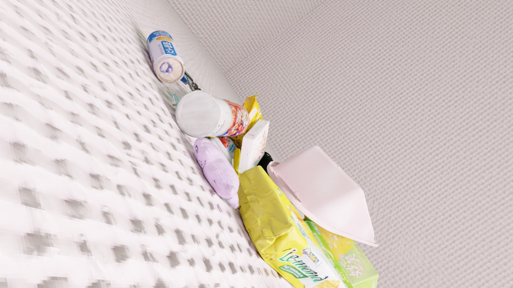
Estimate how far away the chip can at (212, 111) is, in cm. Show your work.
Edges: (176, 106), (244, 131)
Actual size across the line of sight: about 12.9 cm
Apparent size = sqrt((244 - 176)^2 + (131 - 106)^2) = 72 px
Focal length: about 370 px
Distance = focal length * actual size / apparent size = 370 * 12.9 / 72 = 66.3 cm
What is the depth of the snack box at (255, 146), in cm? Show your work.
Edges: (257, 121), (249, 169)
Actual size across the line of sight: about 10.6 cm
Apparent size = sqrt((257 - 249)^2 + (169 - 121)^2) = 49 px
Distance = focal length * actual size / apparent size = 370 * 10.6 / 49 = 80.0 cm
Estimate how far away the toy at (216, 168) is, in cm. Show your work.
Edges: (195, 141), (238, 205)
Actual size across the line of sight: about 10.8 cm
Apparent size = sqrt((238 - 195)^2 + (205 - 141)^2) = 77 px
Distance = focal length * actual size / apparent size = 370 * 10.8 / 77 = 51.9 cm
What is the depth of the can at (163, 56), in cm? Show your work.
Edges: (157, 30), (173, 82)
Actual size across the line of sight: about 10.2 cm
Apparent size = sqrt((173 - 157)^2 + (82 - 30)^2) = 54 px
Distance = focal length * actual size / apparent size = 370 * 10.2 / 54 = 69.9 cm
